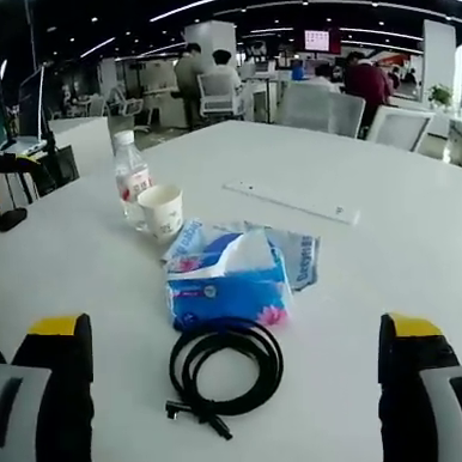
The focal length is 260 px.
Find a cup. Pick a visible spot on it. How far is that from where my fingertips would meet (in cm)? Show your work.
Where the fingertips would meet: pixel (249, 309), depth ≈ 12.8 cm
Cup: pixel (156, 195), depth ≈ 42.1 cm
Ahead = object depth - fingertip depth = 42.1 - 12.8 = 29.3 cm
Right of the fingertips ≈ -13.3 cm
Down from the fingertips ≈ -7.2 cm
Distance = √(ahead² + right² + down²) = √(29.3² + (-13.3)² + (-7.2)²) = 33.0 cm
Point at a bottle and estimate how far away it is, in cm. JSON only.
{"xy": [132, 171], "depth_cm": 39.5}
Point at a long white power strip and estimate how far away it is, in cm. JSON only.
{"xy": [321, 207], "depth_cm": 48.3}
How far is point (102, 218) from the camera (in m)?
0.497
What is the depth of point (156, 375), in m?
0.219
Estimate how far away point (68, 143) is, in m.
1.627
